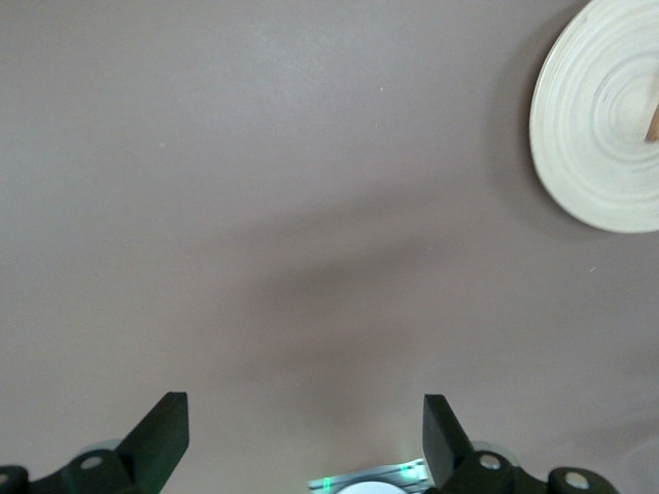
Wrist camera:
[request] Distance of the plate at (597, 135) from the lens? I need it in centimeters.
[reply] 49.1 centimeters
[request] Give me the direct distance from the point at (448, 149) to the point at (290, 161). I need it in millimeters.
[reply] 199 millimeters
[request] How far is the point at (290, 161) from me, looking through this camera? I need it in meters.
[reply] 0.500 meters
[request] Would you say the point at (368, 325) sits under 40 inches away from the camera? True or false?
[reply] true
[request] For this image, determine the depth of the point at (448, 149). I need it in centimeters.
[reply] 50.1 centimeters
